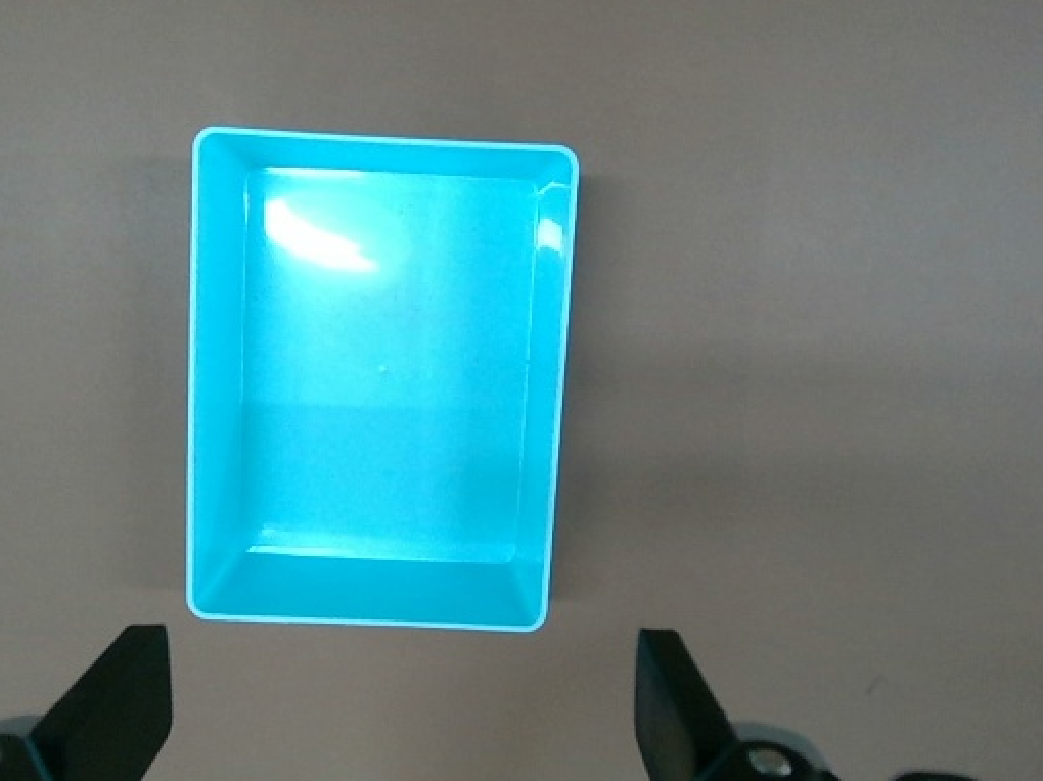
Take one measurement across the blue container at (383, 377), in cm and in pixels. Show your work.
Real size ≈ 24.9 cm
Opposite edges: (190, 372), (562, 387)
Size in pixels = √((562 - 190)² + (387 - 372)²) = 372 px
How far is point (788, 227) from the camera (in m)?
0.609
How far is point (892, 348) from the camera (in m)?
0.623
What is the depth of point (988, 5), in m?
0.592
